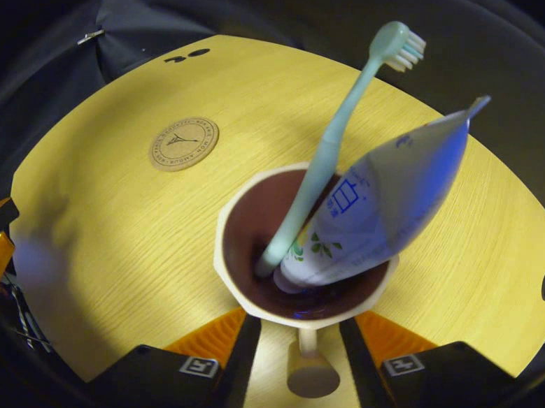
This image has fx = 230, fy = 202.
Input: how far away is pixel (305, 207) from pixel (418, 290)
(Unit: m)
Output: My estimate is 0.141 metres.
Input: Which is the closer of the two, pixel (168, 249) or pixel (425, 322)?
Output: Pixel (425, 322), I think.
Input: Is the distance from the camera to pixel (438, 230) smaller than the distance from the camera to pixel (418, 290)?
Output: no
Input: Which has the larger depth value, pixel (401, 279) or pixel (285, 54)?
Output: Pixel (285, 54) is more distant.
